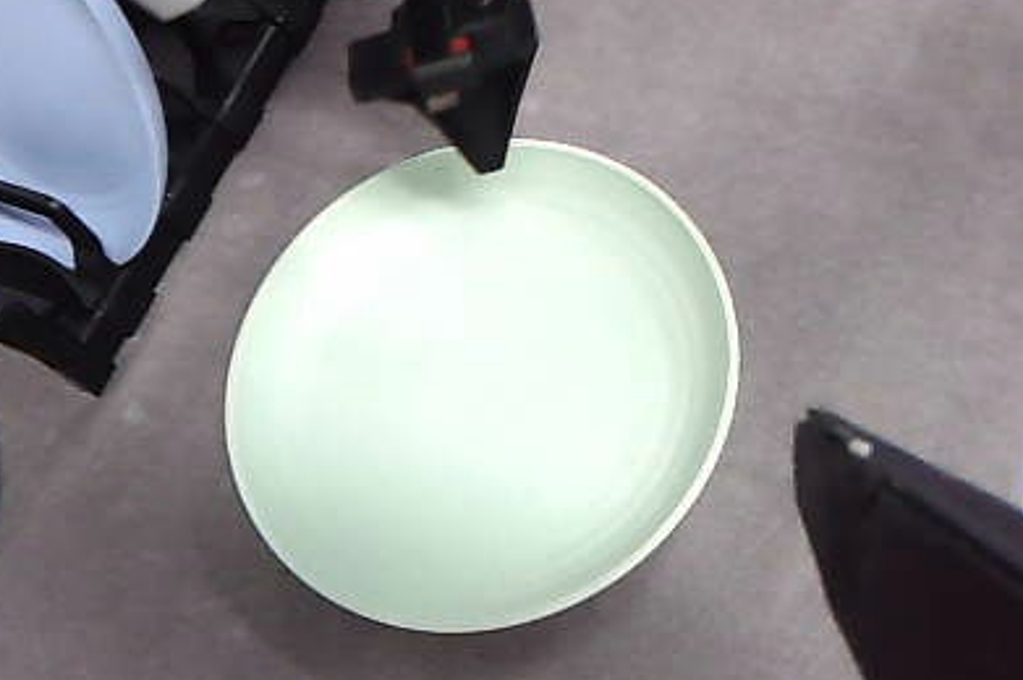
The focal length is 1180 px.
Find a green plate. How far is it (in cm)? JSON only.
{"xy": [487, 364], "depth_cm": 47.1}
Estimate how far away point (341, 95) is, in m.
0.574
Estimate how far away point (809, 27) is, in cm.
50.1
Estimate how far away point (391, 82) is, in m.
0.444
